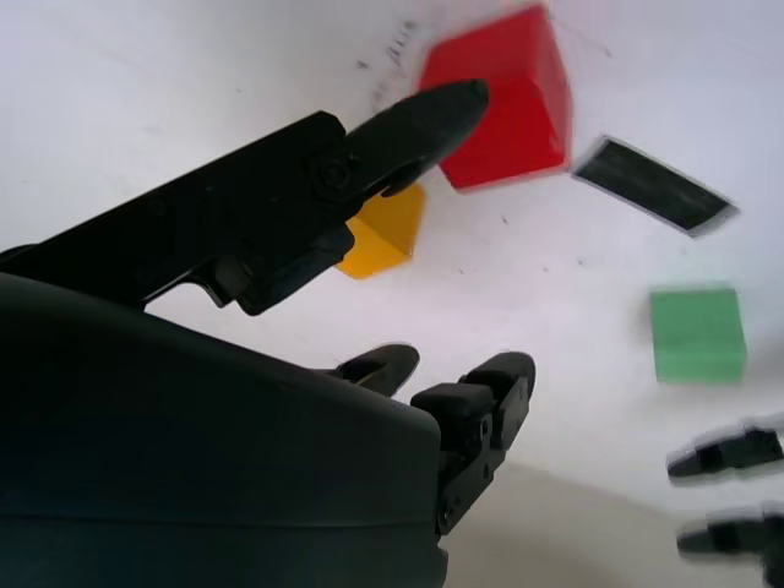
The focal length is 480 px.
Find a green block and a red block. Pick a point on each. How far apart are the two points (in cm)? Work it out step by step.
Green block: pixel (698, 330), depth ≈ 29.4 cm
Red block: pixel (521, 137), depth ≈ 17.6 cm
Gap across the image ≈ 16.0 cm
Depth gap = 29.4 - 17.6 = 11.8 cm
Total distance = sqrt(gap across the image^2 + depth gap^2) = sqrt(16.0^2 + 11.8^2) = 19.9 cm
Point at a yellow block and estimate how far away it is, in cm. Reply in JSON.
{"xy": [385, 227], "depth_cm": 25.1}
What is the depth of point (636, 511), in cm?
94.0
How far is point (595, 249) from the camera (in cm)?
29.7
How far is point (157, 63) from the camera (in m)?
0.251
